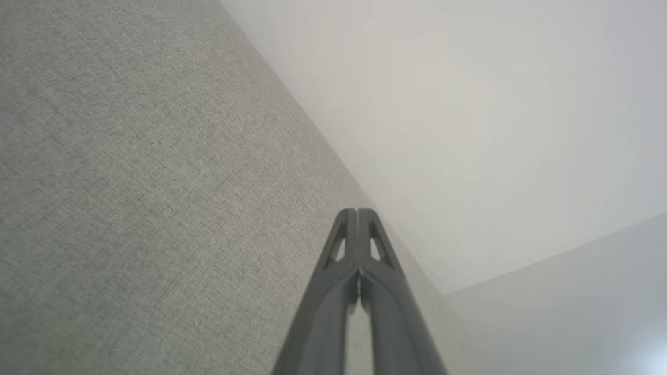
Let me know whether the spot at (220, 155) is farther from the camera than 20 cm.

Yes.

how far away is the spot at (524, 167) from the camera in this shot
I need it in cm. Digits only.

61.3

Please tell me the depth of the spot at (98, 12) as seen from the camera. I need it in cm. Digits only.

23.3

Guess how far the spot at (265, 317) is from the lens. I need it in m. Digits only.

0.231

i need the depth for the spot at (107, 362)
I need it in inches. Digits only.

6.2

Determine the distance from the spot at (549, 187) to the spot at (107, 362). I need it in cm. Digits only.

72.3

